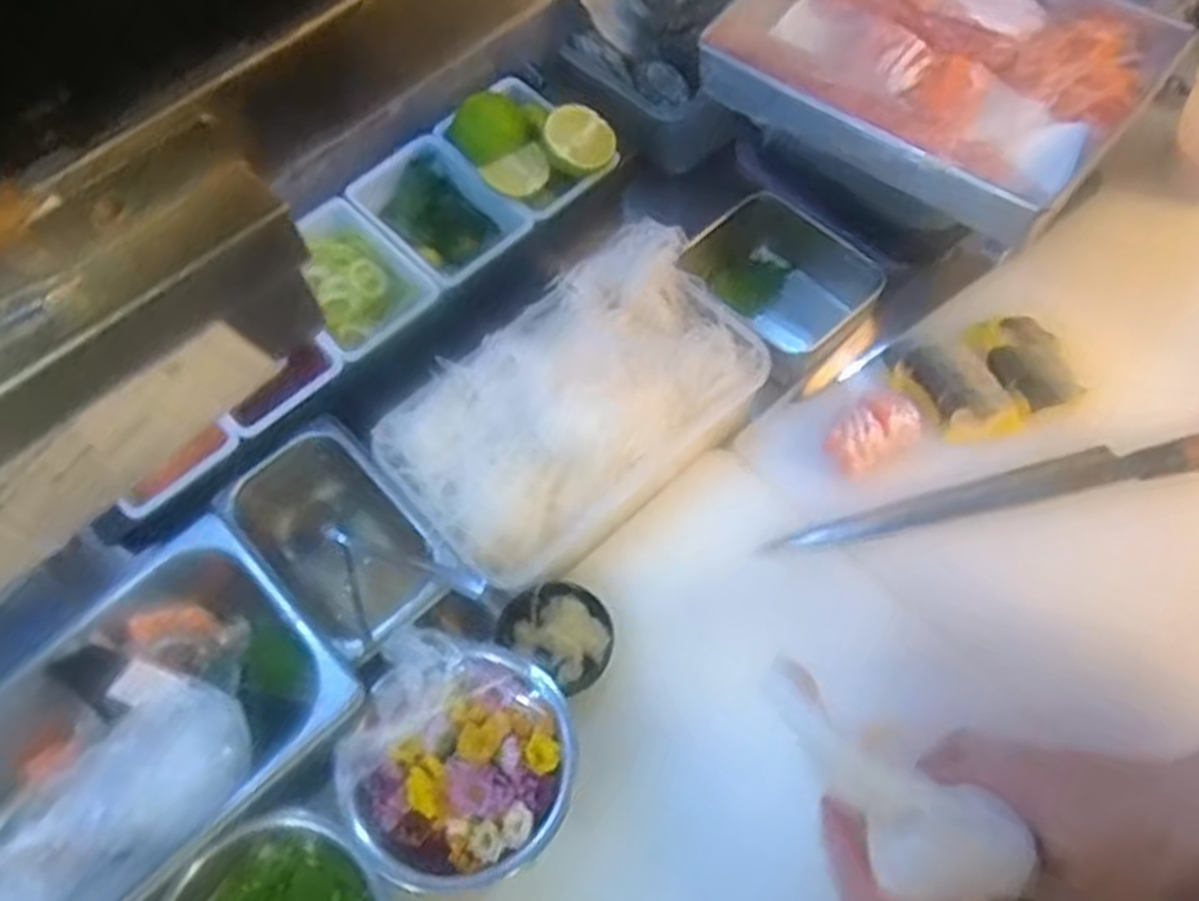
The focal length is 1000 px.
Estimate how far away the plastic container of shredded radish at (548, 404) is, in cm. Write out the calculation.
Endpoints: (430, 527), (719, 301)
Physical span ≈ 25.3 cm
Span in the image = sqrt((719 - 430)^2 + (527 - 301)^2) = 367 px
Depth = focal length * physical span / span in the image = 1000 * 25.3 / 367 = 68.9 cm
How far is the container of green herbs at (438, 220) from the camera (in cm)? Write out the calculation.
Endpoints: (386, 158), (496, 258)
Physical span ≈ 11.7 cm
Span in the image = sqrt((496 - 386)^2 + (258 - 158)^2) = 149 px
Depth = focal length * physical span / span in the image = 1000 * 11.7 / 149 = 78.5 cm
